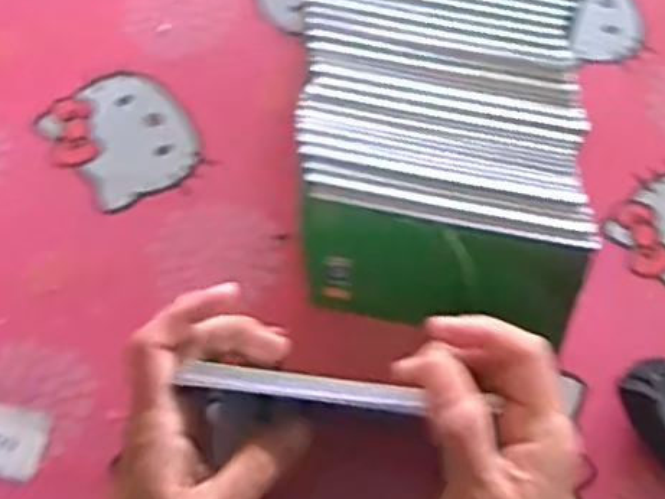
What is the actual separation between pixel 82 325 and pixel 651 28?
36.1cm

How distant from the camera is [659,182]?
459 mm

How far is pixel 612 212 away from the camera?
0.453 metres

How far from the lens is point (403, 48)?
423 mm

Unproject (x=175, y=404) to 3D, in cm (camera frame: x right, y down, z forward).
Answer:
(-6.1, 6.1, 36.6)

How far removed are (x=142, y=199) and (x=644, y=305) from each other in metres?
0.273

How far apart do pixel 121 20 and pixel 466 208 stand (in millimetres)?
252

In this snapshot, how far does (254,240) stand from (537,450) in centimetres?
19.6

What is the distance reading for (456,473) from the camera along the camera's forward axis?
325 mm

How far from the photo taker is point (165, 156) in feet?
1.596

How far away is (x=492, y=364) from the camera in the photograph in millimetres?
349

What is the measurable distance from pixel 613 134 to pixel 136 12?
0.290 meters

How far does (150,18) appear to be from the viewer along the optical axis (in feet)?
1.689

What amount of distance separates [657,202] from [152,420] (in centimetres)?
28.0

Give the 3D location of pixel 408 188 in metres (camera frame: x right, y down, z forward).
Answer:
(0.036, -0.029, 0.395)

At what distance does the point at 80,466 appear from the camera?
43.7cm

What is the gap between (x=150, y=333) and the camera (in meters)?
0.372

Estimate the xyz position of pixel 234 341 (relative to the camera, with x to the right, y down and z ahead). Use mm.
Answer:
(-41, 38, 389)
